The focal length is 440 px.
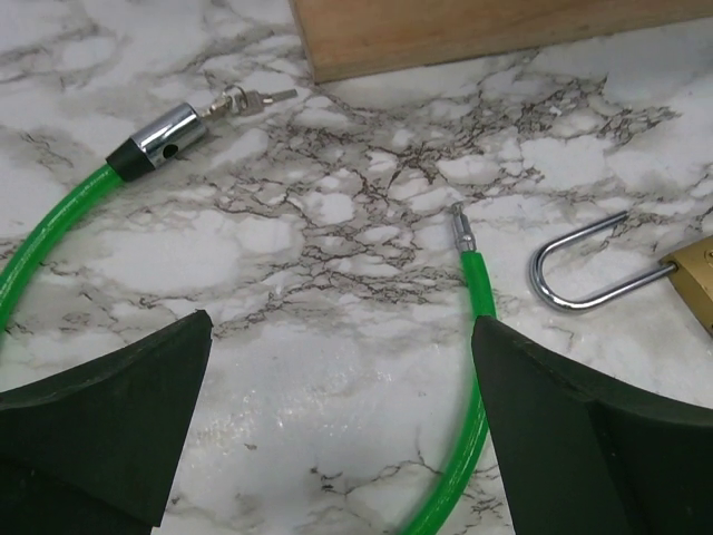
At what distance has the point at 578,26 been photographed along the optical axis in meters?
0.32

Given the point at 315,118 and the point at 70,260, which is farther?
the point at 315,118

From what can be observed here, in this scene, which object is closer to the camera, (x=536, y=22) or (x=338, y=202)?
(x=338, y=202)

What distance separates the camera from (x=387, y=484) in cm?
21.2

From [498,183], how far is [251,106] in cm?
16.9

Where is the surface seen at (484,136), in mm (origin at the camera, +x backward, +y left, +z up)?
(-291, -83, 91)

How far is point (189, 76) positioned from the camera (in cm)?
29.5

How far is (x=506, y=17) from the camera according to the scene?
315mm

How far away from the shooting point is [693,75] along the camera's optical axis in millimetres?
322

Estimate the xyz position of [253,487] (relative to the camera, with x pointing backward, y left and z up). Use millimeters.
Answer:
(-209, 51, -103)

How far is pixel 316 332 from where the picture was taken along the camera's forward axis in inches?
9.34

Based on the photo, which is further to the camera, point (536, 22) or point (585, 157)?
point (536, 22)

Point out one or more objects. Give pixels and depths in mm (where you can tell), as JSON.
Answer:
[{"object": "key", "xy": [254, 100], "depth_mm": 290}, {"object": "green cable lock", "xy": [479, 284]}, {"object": "chrome barrel", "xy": [162, 143], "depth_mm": 254}]

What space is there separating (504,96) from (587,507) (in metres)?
0.29

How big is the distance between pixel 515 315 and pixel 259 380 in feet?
0.48

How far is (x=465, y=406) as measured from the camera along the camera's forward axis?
22.7 centimetres

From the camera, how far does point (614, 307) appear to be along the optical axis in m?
0.25

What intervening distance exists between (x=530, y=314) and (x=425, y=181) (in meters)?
0.10
